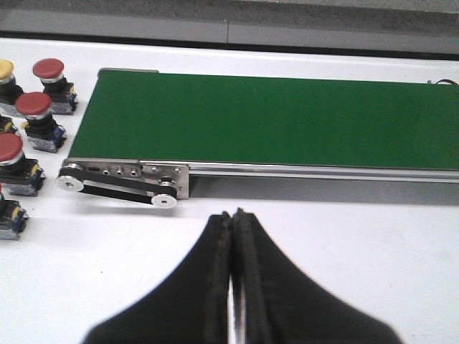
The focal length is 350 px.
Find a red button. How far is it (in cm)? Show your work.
Position in the image: (48, 68)
Edge pixels: (33, 68), (63, 68)
Apparent size = 63 - 33 = 30 px
Actual size ~ 3.7 cm
Distance from the camera = focal length * actual size / apparent size = 350 * 3.7 / 30 = 43.2 cm
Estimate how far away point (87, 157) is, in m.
0.37
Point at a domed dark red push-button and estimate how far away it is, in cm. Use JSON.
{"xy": [10, 141], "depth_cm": 37.4}
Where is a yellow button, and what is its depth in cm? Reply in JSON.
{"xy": [7, 67], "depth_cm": 45.1}
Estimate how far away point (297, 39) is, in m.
0.61
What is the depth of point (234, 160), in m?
0.38
